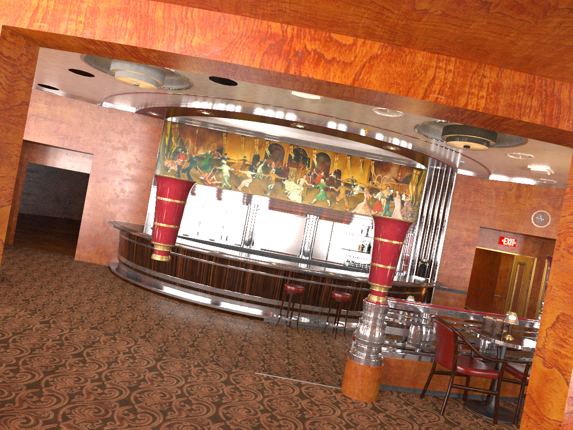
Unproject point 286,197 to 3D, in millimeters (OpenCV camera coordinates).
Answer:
(-7, -576, 11650)

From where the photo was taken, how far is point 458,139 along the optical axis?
7396mm

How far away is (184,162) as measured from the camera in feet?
38.1

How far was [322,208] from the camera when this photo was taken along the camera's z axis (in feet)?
38.1

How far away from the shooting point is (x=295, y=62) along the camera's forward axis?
2061 millimetres

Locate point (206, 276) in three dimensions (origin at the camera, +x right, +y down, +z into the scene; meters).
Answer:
(-1.43, 0.98, 8.92)

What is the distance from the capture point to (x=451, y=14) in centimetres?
170

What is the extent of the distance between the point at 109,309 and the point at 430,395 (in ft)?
15.9

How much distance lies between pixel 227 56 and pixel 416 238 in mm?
10115

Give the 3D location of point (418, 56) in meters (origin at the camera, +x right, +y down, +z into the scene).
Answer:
(0.55, -0.69, 2.07)

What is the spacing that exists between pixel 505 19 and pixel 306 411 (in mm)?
3136

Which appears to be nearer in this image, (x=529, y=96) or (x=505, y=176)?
(x=529, y=96)

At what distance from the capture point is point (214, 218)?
11.9 m

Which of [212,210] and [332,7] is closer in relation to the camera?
[332,7]

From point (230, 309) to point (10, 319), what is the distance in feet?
14.1

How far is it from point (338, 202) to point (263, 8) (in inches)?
386

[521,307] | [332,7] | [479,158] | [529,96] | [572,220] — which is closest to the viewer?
[332,7]

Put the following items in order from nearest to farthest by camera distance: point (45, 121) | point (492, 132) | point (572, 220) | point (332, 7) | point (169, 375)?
point (332, 7)
point (572, 220)
point (169, 375)
point (492, 132)
point (45, 121)

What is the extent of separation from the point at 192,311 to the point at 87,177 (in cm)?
1656

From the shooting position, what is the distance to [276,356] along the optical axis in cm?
661

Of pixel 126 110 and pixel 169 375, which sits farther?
pixel 126 110

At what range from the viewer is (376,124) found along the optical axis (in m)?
8.09

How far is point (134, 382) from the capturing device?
382 centimetres
